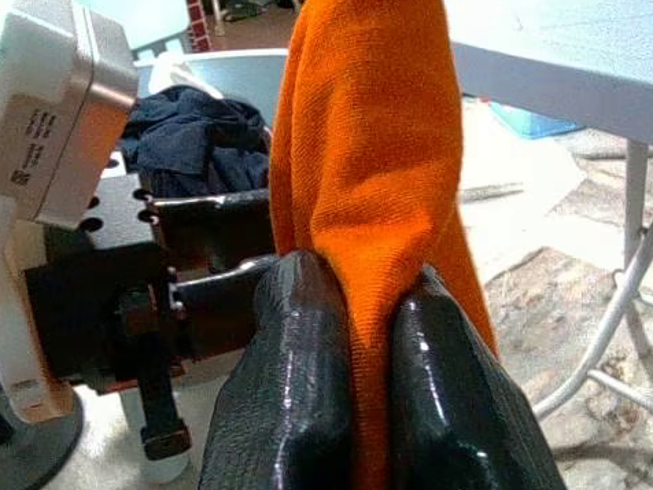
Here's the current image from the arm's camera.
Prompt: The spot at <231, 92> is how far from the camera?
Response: The camera is 822 mm from the spot at <231, 92>.

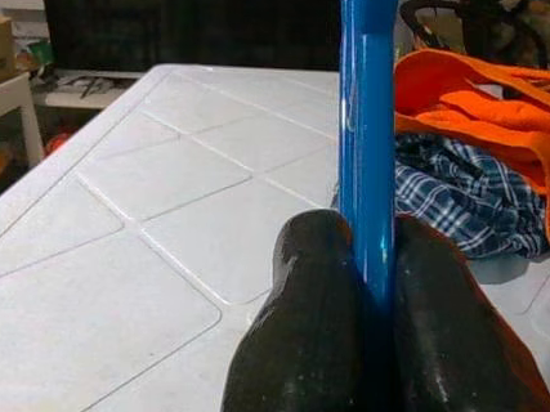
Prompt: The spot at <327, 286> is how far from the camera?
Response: The camera is 69 mm from the spot at <327, 286>.

